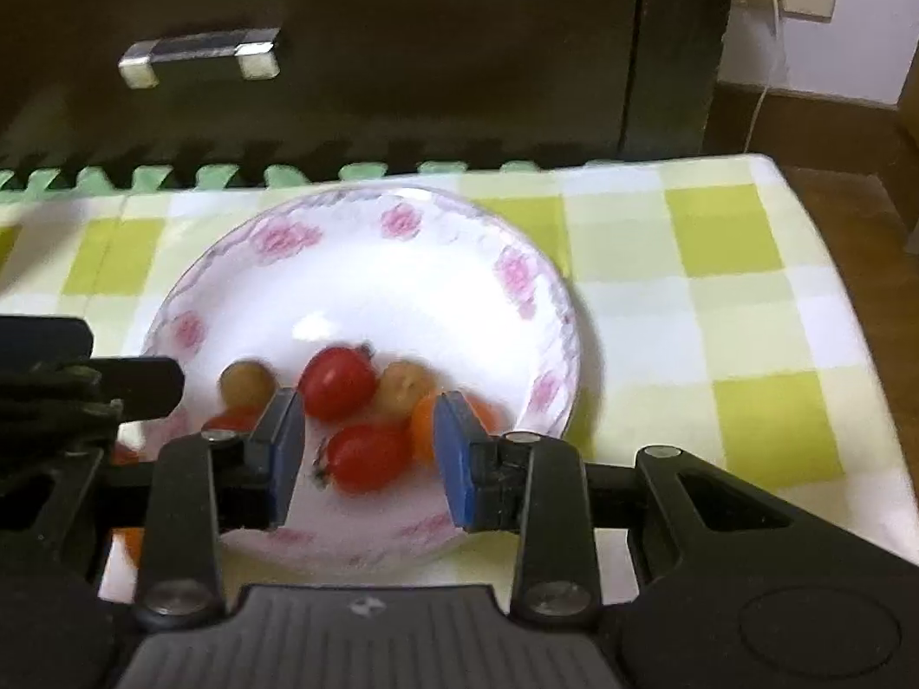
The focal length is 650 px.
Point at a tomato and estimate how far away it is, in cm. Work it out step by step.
Location: (362, 458)
Edges: (317, 458), (411, 458)
Apparent size = 411 - 317 = 94 px
True size ≈ 3.5 cm
Distance = focal length * true size / apparent size = 650 * 3.5 / 94 = 24.2 cm
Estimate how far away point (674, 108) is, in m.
0.314
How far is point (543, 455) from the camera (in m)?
0.092
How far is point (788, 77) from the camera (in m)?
0.672
